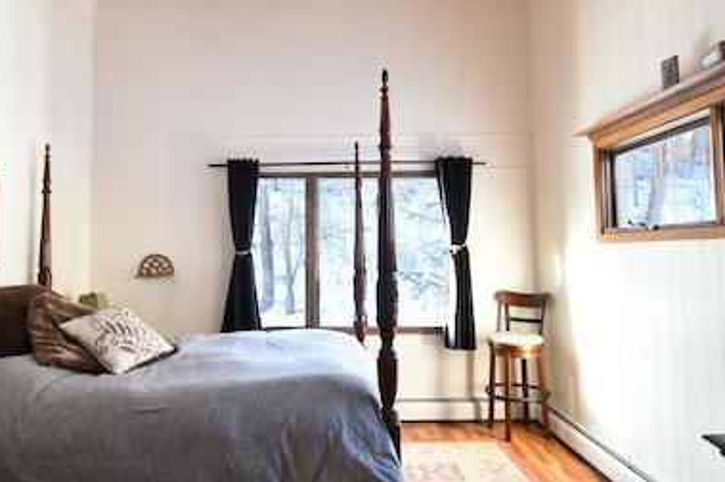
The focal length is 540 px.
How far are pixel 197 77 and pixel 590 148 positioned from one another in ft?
9.67

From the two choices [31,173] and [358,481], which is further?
[31,173]

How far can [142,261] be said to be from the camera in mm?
4147

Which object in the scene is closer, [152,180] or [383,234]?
[383,234]

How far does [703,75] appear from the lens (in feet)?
7.89

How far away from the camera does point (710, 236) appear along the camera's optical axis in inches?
97.3

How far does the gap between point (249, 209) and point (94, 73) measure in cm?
167

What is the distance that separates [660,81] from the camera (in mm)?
2807

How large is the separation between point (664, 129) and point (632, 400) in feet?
4.86

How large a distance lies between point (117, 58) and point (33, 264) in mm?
1803

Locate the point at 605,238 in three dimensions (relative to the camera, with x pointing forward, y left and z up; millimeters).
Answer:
(3376, -1454, 25)

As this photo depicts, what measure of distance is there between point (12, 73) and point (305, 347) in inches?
97.2

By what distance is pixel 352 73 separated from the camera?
14.1ft

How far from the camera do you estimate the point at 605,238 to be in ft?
11.1

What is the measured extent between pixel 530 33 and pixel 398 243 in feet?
6.52

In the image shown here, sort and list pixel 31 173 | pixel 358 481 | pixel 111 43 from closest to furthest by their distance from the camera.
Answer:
pixel 358 481
pixel 31 173
pixel 111 43

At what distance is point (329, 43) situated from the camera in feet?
14.0

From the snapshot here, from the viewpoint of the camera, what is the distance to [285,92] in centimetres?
425

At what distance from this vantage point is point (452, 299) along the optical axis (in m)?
4.22

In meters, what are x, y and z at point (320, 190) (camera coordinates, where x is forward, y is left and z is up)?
(4.33, 0.35, 0.42)

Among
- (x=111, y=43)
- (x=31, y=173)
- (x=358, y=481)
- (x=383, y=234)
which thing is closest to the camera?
(x=358, y=481)

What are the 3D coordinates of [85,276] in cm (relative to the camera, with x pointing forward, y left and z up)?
(408, 217, -27)

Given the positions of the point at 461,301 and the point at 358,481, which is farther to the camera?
the point at 461,301
